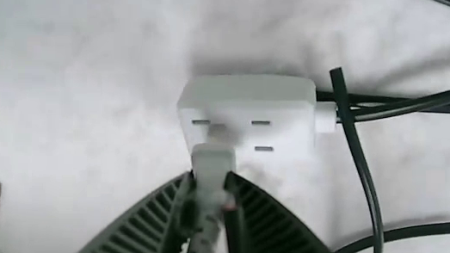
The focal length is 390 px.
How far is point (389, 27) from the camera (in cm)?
14.2
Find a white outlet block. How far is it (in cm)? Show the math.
Position in the image: (257, 114)
Opposite edges: (180, 117), (314, 117)
Size in pixels = 314 - 180 = 134 px
Actual size ≈ 4.9 cm
Distance from the camera = focal length · actual size / size in pixels = 390 · 4.9 / 134 = 14.3 cm
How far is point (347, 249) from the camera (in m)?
0.186
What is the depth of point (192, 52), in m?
0.162
